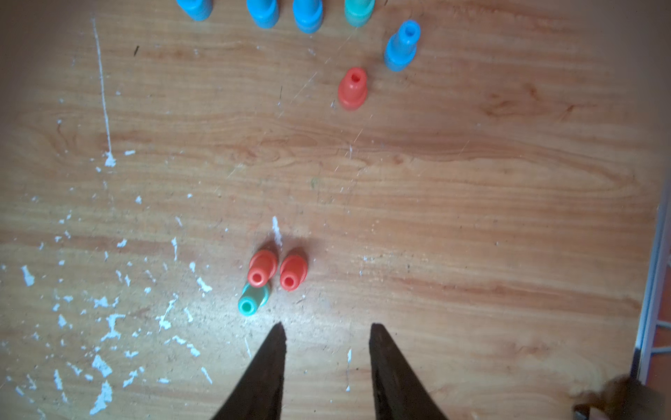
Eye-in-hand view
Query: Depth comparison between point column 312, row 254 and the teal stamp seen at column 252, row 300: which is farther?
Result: point column 312, row 254
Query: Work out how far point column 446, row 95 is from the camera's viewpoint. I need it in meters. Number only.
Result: 0.225
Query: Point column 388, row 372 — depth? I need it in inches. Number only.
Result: 2.8
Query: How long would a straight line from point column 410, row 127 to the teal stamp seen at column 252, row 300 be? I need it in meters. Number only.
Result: 0.207
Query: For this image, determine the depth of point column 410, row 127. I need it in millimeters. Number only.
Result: 227
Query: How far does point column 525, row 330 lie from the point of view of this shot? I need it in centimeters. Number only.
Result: 24.2
